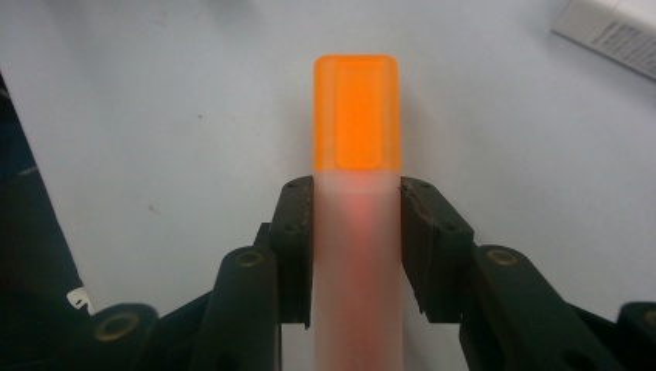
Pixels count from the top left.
**Question:** Verify: width of the orange cap at (356, 79) > 1 cm? True or false?
**Answer:** true

